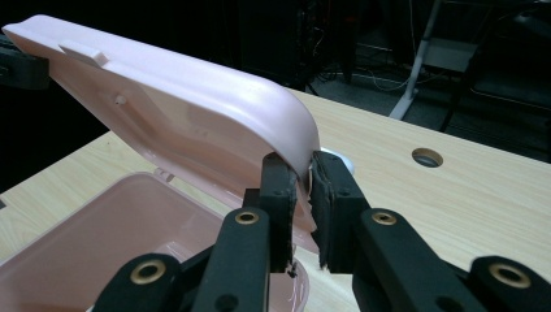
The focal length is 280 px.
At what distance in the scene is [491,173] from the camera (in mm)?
447

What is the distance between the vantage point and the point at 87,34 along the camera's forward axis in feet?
0.526

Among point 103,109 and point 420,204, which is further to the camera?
point 420,204

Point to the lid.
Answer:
(181, 111)

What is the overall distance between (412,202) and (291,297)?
0.846ft

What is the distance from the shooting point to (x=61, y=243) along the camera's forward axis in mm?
252

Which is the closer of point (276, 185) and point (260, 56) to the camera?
point (276, 185)

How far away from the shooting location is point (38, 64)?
18.5 cm

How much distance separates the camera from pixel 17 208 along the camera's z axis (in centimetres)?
42.2

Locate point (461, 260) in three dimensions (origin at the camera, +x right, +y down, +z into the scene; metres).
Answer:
(0.228, 0.128, 0.342)

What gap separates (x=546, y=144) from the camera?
1.408 meters

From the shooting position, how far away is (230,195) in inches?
9.30

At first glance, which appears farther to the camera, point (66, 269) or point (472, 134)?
point (472, 134)

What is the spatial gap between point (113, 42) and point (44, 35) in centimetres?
6.2

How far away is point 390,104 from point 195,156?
66.40 inches

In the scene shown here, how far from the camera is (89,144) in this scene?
532mm

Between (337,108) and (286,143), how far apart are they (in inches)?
20.65

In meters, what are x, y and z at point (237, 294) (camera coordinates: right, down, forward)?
(-0.007, 0.025, 0.050)
